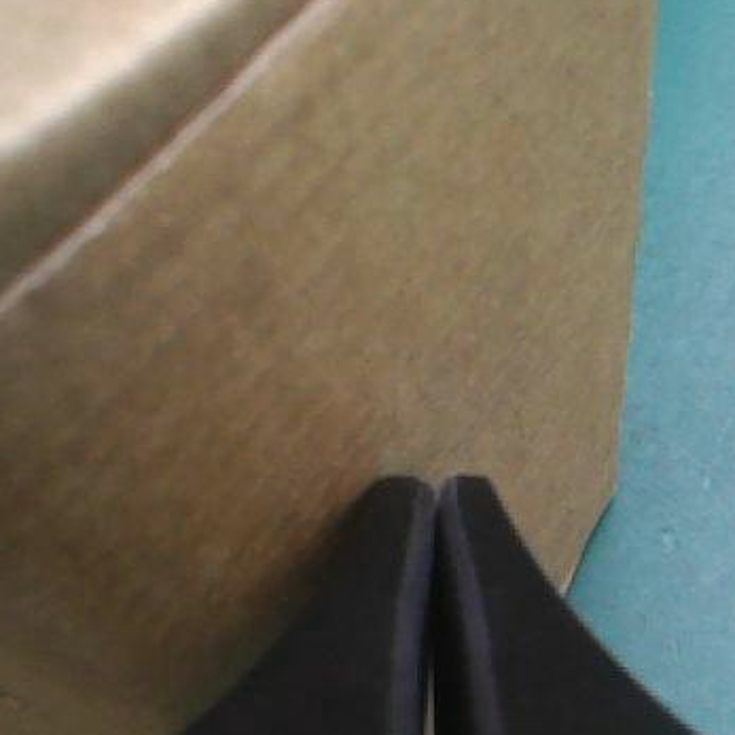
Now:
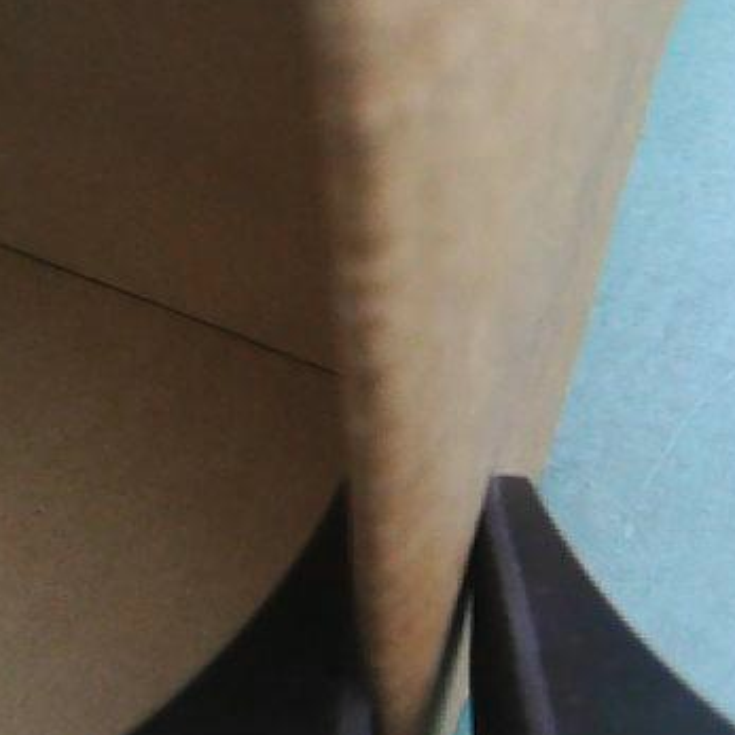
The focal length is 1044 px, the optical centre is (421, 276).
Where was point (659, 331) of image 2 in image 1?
[724, 295]
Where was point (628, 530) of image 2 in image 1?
[704, 484]
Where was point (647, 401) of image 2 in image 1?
[715, 363]
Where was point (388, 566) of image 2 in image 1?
moved
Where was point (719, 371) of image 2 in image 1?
out of view
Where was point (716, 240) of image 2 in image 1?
out of view
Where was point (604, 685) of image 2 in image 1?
on the gripper
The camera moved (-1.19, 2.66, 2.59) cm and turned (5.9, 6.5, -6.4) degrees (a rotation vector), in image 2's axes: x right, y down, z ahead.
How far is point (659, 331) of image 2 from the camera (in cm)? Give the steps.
Match in image 1: (724, 295)
Lens distortion: small
With the camera's turn undone = (724, 295) rotated by (-5.9, -6.5, 6.4) degrees = (591, 428)
Disparity in y = 428 - 331 = 97 px
Pixels from centre = 428 - 276 = 152 px
Depth = (focal length · move down - pixels from centre · move ahead) / disparity = (1044 · 2.66 - 152 · 2.59) / 97 = (2777.04 - 393.68) / 97 = 2383.36 / 97 = 24.6 cm
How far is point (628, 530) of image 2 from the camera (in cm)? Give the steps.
Match in image 1: (704, 484)
Lens distortion: small
With the camera's turn undone = (704, 484) rotated by (-5.9, -6.5, 6.4) degrees = (555, 616)
Disparity in y = 616 - 530 = 86 px
Pixels from centre = 616 - 276 = 340 px
Depth = (focal length · move down - pixels from centre · move ahead) / disparity = (1044 · 2.66 - 340 · 2.59) / 86 = (2777.04 - 880.6) / 86 = 1896.44 / 86 = 22.1 cm
